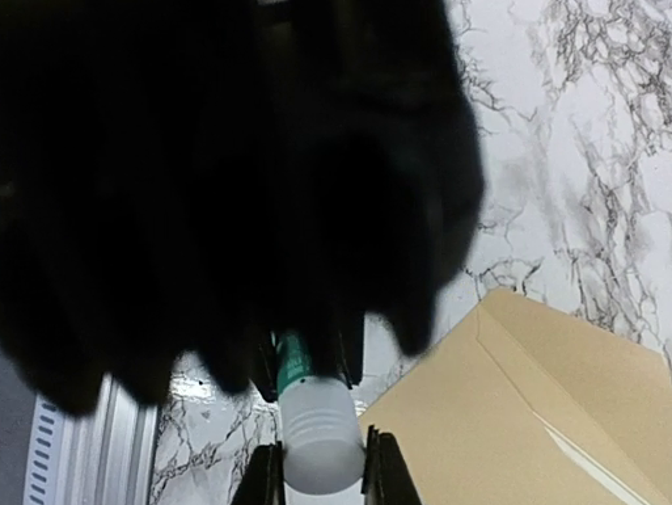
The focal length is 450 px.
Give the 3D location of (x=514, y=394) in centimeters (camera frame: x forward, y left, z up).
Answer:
(25.8, -11.1, -8.8)

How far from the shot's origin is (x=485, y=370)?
267mm

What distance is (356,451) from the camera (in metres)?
0.090

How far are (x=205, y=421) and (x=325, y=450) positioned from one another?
22.6 cm

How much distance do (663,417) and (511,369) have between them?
11.5 cm

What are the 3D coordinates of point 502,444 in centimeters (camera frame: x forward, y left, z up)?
(24.9, -10.3, -11.7)

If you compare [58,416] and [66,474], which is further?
[58,416]

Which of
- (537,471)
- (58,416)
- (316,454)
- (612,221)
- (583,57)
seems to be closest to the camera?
(316,454)

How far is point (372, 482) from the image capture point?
8.1cm

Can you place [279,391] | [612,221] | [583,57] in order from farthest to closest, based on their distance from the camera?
[583,57]
[612,221]
[279,391]

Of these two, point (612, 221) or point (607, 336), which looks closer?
point (607, 336)

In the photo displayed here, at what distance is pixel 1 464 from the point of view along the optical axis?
0.970ft

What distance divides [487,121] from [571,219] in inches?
3.91

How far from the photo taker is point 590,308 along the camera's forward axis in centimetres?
26.7

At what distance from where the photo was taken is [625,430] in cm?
23.5

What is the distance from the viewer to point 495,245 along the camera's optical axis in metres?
0.294

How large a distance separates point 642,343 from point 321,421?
26.2cm

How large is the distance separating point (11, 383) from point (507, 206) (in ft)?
1.437

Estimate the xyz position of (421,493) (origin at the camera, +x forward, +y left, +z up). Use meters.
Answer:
(0.247, -0.053, -0.146)

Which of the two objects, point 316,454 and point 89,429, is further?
point 89,429

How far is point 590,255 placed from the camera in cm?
27.9

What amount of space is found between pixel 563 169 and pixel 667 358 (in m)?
0.155

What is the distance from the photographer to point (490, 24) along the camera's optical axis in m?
0.363
